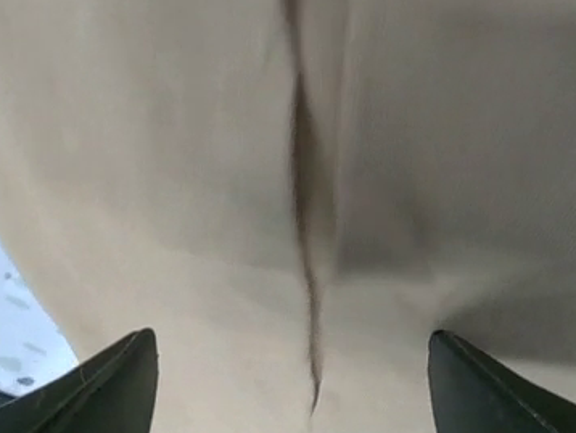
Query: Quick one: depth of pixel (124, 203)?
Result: 0.170 m.
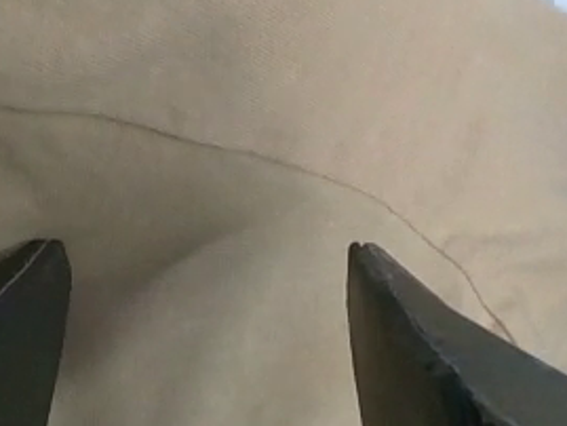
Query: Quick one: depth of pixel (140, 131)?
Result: 0.149 m.
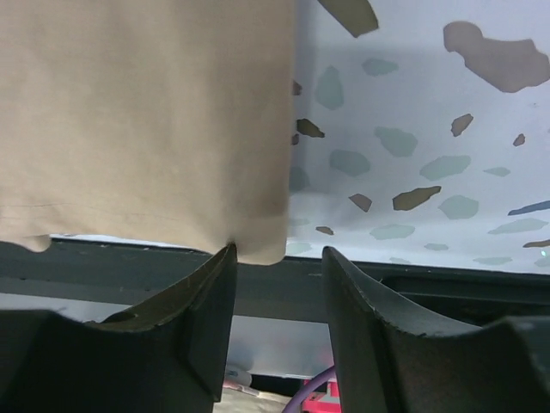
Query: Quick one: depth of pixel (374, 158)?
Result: 0.113 m.
